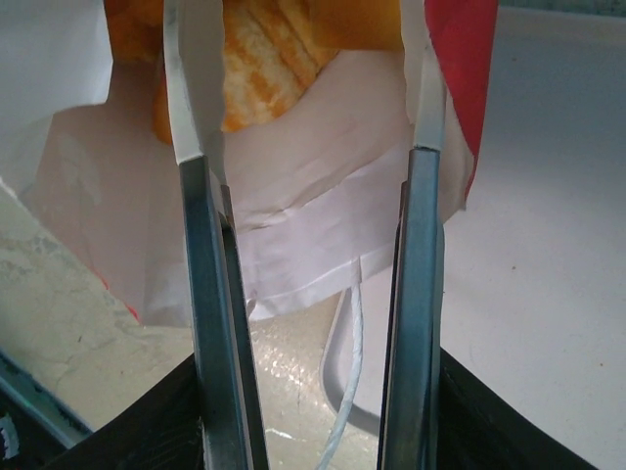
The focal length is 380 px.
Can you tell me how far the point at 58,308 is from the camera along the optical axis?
338 millimetres

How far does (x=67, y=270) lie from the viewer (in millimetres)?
335

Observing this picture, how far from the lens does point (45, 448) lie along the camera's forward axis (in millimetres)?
332

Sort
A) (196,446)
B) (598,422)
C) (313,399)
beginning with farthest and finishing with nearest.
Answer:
(313,399) → (598,422) → (196,446)

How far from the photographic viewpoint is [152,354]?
306 millimetres

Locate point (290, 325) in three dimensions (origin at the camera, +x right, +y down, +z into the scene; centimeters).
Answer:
(-1.6, 6.5, 27.0)

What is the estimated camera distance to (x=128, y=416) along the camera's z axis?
6.2 cm

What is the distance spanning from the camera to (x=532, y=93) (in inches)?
8.84

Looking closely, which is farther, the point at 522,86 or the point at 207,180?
the point at 522,86

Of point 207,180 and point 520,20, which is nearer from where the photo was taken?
point 207,180

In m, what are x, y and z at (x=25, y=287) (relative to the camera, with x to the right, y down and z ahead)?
(-0.266, 0.050, 0.351)

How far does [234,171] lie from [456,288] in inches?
6.33

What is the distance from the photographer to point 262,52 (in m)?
0.195

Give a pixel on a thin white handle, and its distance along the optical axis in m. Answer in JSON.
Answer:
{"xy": [347, 392], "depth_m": 0.254}

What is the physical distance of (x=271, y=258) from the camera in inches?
10.03

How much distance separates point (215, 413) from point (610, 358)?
0.756 feet

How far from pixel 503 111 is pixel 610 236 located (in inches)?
3.65
